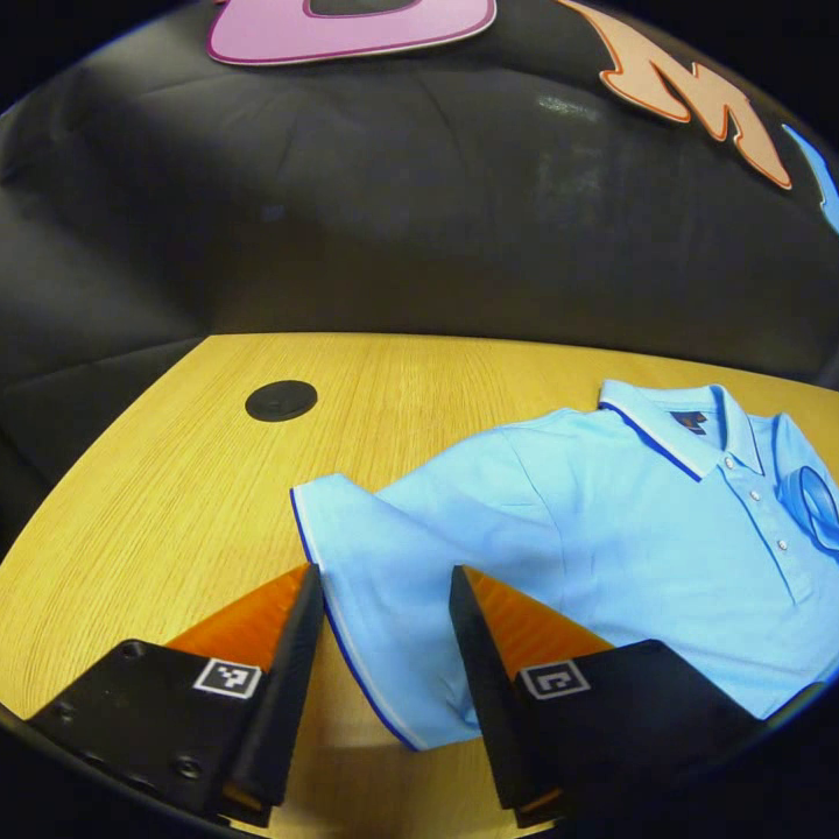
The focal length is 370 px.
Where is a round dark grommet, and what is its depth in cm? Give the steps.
Position in the image: (281, 400)
Edge pixels: (247, 412), (315, 389)
Size in the image = sqrt((315 - 247)**2 + (412 - 389)**2) = 72 px
Physical size ~ 5.5 cm
Depth = focal length * physical size / size in the image = 370 * 5.5 / 72 = 28.3 cm
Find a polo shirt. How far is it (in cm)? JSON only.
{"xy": [635, 548], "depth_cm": 15.6}
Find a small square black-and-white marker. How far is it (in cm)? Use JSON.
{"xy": [227, 677], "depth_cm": 6.1}
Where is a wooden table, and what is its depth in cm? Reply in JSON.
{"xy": [169, 489], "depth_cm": 19.1}
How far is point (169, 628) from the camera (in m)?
0.119
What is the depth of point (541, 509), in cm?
18.4
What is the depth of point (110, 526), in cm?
16.2
